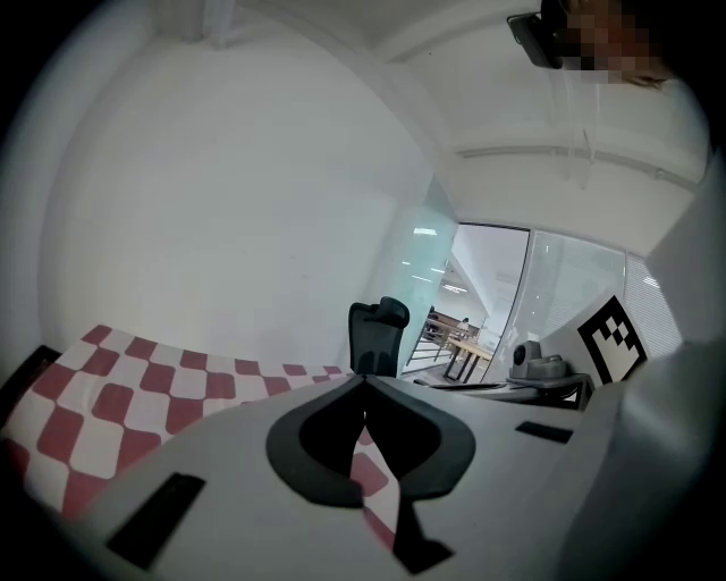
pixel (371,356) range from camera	1.00m
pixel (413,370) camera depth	2.77m
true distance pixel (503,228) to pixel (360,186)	1.77m
